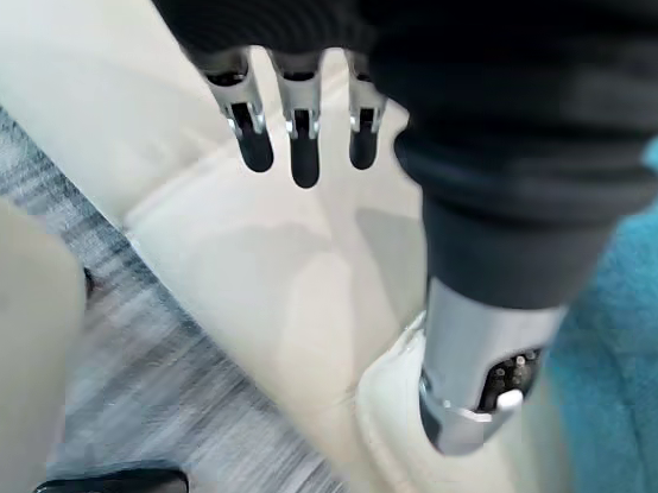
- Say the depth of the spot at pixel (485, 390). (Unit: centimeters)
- 7.8 cm.
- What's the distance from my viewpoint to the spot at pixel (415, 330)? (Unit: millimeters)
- 266 mm.
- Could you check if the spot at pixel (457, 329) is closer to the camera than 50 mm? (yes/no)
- No.
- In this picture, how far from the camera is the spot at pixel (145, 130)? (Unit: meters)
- 0.208 m.
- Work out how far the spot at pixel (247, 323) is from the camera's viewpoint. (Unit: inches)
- 10.0 in.
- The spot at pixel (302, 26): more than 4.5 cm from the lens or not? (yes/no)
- Yes.
